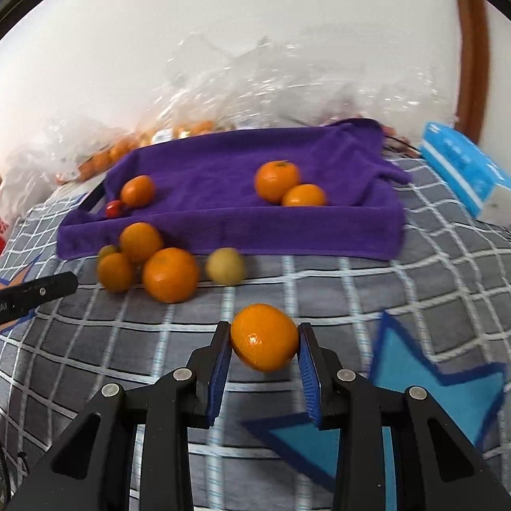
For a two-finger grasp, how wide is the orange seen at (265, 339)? 0.031 m
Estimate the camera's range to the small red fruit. 0.227 m
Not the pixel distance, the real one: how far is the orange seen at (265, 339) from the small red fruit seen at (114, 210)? 0.230 m
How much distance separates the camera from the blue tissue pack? 0.196 m
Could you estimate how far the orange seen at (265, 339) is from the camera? 0.098 m
